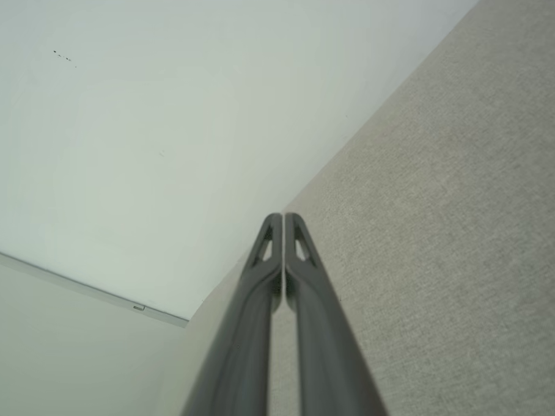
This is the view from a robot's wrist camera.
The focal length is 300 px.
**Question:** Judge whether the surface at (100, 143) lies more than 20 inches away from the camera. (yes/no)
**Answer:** Yes.

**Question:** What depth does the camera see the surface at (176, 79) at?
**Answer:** About 23.6 inches from the camera.

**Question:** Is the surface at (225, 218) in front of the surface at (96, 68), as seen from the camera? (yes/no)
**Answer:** No.

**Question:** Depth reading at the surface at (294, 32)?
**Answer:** 21.1 inches.

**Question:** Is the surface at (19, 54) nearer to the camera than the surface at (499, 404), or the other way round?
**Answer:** Closer: the surface at (499, 404)

